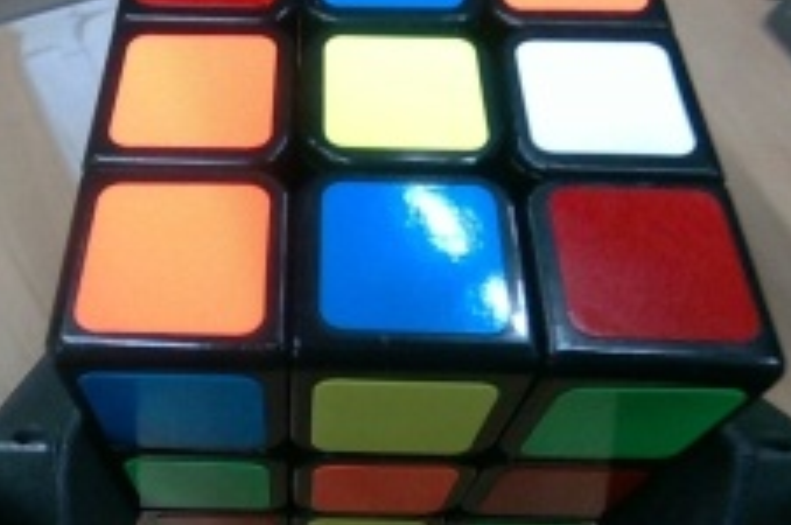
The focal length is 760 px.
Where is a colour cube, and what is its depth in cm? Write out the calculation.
Pixel: (414, 323)
Opposite edges: (76, 231), (741, 238)
Size in the image = sqrt((741 - 76)**2 + (238 - 231)**2) = 665 px
Real size ~ 5.7 cm
Depth = focal length * real size / size in the image = 760 * 5.7 / 665 = 6.5 cm
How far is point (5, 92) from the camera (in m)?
0.29
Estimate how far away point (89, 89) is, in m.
0.30
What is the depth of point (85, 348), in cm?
6.1
